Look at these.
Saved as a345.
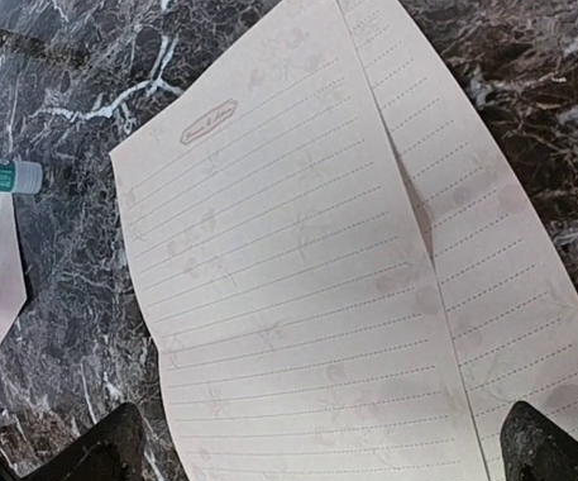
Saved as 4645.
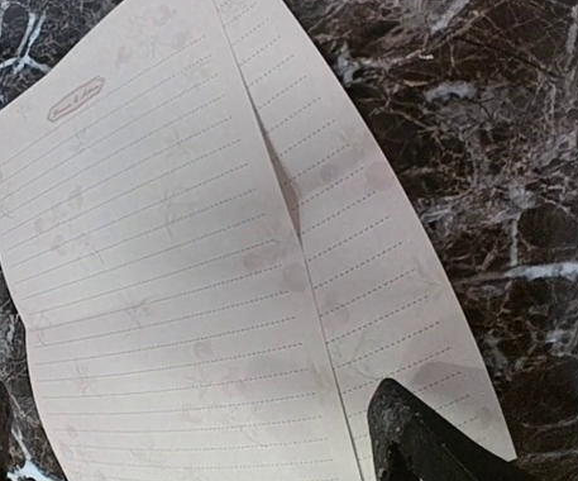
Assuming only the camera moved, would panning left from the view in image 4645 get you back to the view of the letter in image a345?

yes

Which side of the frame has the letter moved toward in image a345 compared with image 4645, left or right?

right

